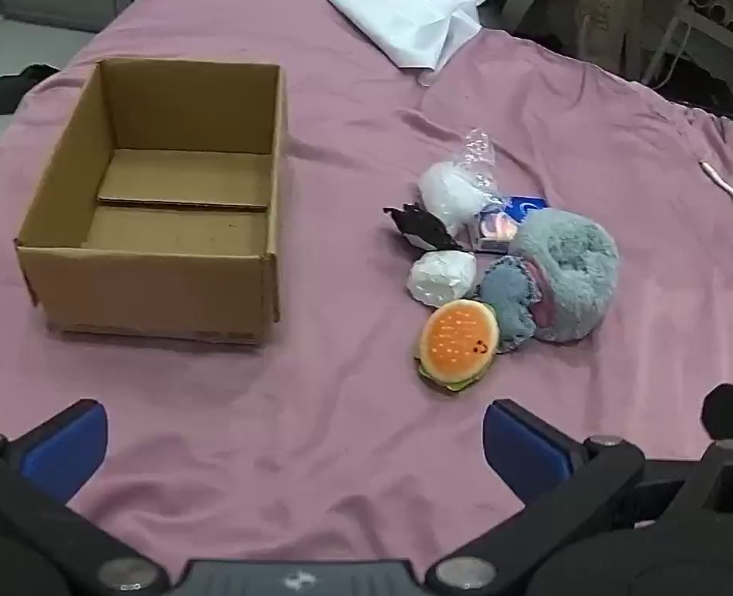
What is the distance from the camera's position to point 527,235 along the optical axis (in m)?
0.389

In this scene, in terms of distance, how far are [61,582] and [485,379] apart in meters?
0.346

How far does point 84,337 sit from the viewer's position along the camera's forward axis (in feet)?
1.163

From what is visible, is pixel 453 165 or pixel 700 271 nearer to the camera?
pixel 453 165

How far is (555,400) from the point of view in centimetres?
37.7

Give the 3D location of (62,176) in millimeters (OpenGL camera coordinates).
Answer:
(-201, 80, -339)

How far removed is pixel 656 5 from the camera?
911mm

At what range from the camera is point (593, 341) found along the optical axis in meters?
0.412

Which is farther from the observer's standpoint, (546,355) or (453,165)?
(453,165)

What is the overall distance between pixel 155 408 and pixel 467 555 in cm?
31.1

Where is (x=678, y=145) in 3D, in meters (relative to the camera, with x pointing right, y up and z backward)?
(0.402, 0.185, -0.640)

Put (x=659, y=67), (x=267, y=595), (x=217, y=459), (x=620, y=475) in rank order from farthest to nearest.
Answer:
(x=659, y=67) → (x=217, y=459) → (x=620, y=475) → (x=267, y=595)

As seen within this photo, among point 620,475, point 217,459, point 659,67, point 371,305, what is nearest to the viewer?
point 620,475

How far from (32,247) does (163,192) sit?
16.5 cm

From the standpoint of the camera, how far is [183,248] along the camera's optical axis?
1.334 ft

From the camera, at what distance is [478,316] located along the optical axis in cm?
37.1

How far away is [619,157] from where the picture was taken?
1.908 feet

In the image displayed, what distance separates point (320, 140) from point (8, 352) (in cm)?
31.3

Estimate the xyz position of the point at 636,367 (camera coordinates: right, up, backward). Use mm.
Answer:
(208, -54, -408)

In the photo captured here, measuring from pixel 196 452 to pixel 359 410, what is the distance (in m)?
0.103

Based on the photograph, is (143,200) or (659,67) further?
(659,67)

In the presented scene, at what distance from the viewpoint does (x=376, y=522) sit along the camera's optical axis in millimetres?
312

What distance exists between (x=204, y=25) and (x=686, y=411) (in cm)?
62.1
